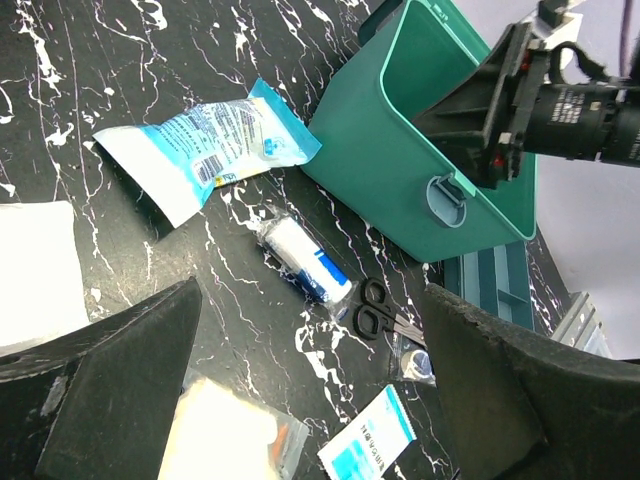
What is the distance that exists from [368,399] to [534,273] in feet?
1.34

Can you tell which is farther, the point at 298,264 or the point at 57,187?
the point at 298,264

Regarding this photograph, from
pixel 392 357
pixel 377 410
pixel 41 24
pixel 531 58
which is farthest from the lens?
pixel 392 357

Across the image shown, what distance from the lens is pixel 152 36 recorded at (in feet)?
1.07

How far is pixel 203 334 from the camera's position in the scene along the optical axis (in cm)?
28.6

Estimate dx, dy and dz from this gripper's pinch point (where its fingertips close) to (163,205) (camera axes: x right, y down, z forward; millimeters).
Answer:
(-99, -44, 115)

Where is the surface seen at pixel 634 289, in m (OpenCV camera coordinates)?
(0.543, 0.079, 0.653)

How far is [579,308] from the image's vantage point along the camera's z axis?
0.69 m

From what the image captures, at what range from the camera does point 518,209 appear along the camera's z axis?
15.75 inches

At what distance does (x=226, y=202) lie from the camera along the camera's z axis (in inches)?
12.84

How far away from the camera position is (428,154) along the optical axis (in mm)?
305

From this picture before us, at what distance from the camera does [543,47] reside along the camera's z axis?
0.30 metres

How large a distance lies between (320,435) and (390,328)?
0.407 ft

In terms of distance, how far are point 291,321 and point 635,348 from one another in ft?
2.27

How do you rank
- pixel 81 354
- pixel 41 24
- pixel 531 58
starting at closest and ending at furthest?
pixel 81 354
pixel 41 24
pixel 531 58

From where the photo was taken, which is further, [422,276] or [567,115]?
[422,276]

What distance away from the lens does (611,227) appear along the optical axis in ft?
2.09

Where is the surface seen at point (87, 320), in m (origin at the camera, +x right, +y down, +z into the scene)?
(-0.141, 0.049, 0.242)

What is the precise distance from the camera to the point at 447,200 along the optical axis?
1.069 feet

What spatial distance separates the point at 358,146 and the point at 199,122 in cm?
12.6

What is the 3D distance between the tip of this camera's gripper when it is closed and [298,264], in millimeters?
175

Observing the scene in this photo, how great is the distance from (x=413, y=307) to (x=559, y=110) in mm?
230

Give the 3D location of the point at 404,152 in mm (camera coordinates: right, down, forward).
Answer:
(73, -71, 310)

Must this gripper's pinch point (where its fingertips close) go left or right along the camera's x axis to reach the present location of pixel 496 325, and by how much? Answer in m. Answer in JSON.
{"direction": "right", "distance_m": 0.048}

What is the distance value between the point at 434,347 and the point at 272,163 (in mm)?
248

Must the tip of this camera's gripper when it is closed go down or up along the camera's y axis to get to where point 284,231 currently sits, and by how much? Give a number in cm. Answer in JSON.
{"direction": "up", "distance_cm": 2.8}

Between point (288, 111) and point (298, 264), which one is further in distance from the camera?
point (288, 111)
